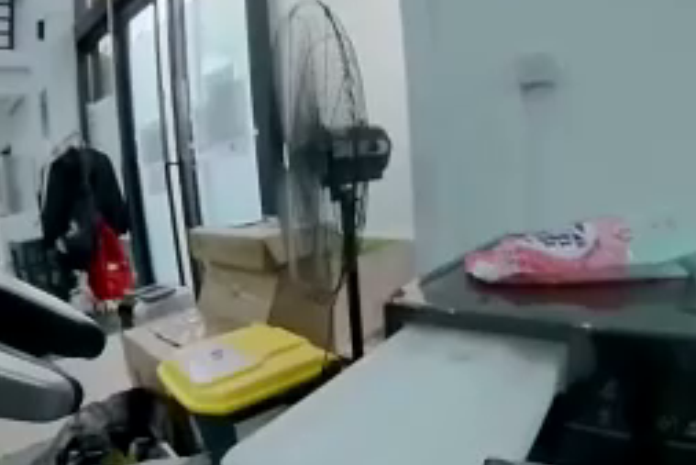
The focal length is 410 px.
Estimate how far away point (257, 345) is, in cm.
108.6
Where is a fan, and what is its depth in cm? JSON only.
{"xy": [334, 152], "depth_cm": 101.6}
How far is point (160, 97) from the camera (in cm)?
246.4
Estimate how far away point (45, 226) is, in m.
2.594
